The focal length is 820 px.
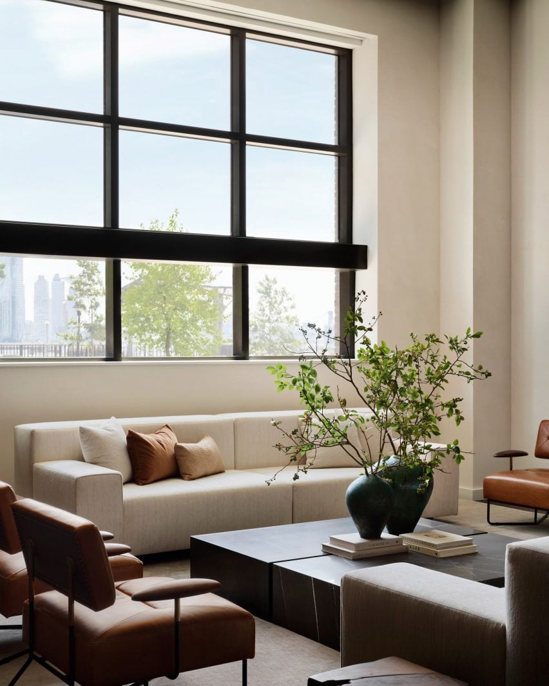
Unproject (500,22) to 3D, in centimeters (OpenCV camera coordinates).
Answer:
(220, -313, 795)

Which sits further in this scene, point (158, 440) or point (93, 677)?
point (158, 440)

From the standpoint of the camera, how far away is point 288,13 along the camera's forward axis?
24.4 ft

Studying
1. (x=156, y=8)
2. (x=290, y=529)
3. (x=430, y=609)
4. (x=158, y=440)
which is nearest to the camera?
(x=430, y=609)

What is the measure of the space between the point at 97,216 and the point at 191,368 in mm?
1502

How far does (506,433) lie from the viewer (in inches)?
313

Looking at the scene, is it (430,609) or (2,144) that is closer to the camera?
(430,609)

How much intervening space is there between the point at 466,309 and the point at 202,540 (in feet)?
14.0

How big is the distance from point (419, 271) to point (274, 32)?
266cm

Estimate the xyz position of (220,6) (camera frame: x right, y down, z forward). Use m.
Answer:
(-0.47, -2.93, 7.10)

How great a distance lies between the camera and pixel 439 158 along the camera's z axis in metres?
8.26

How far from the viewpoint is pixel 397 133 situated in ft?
26.2

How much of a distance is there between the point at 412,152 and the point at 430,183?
14.1 inches

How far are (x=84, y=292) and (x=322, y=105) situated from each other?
310 cm

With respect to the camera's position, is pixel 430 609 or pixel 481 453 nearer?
pixel 430 609

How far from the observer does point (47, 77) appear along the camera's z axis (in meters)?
6.62

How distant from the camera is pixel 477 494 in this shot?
7730 mm

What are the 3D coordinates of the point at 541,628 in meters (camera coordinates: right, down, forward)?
(0.72, 0.77, 2.21)

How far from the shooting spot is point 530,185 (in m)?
7.79

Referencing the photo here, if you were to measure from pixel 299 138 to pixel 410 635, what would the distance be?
6.08 m

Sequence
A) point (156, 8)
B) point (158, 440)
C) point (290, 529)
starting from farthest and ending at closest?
1. point (156, 8)
2. point (158, 440)
3. point (290, 529)

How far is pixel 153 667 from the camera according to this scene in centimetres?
279

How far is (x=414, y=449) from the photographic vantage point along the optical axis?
406 centimetres
